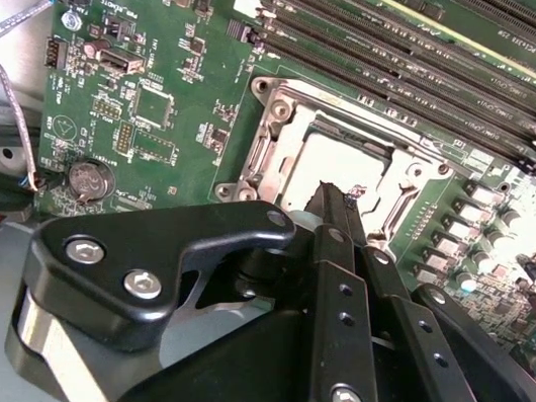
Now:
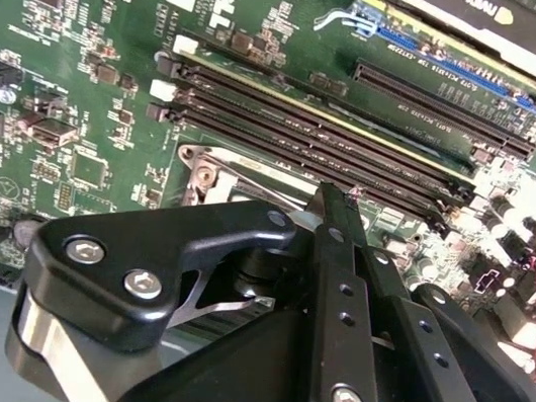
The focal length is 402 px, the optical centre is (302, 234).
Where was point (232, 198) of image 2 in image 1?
[307, 137]
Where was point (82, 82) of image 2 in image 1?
[154, 4]
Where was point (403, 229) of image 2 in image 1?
[489, 177]
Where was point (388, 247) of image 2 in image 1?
[474, 196]
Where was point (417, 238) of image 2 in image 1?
[504, 188]
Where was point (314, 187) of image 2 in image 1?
[396, 127]
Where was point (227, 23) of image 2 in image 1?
out of view
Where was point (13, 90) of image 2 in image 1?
[79, 15]
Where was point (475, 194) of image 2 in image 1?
out of view
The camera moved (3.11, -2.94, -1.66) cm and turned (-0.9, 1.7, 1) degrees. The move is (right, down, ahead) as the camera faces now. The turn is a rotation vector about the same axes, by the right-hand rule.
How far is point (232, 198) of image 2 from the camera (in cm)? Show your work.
In image 1: (307, 137)
Lens distortion: small
Without the rotation = (307, 137) rotated by (0.9, -1.7, -1) degrees = (293, 130)
Parallax in y = 130 - 198 = -68 px
Pixels from centre = 130 - 234 = -104 px
Depth = (focal length · move down - pixels from centre · move ahead) / parallax = (402 · (-2.94) - (-104) · (-1.66)) / (-68) = (-1181.88 - 172.64) / (-68) = -1354.52 / (-68) = 19.9 cm
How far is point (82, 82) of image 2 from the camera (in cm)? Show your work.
In image 1: (154, 4)
Lens distortion: small
Without the rotation = (154, 4) rotated by (0.9, -1.7, -1) degrees = (135, -4)
Parallax in y = -4 - 82 = -86 px
Pixels from centre = -4 - 234 = -238 px
Depth = (focal length · move down - pixels from centre · move ahead) / parallax = (402 · (-2.94) - (-238) · (-1.66)) / (-86) = (-1181.88 - 395.08) / (-86) = -1576.96 / (-86) = 18.3 cm
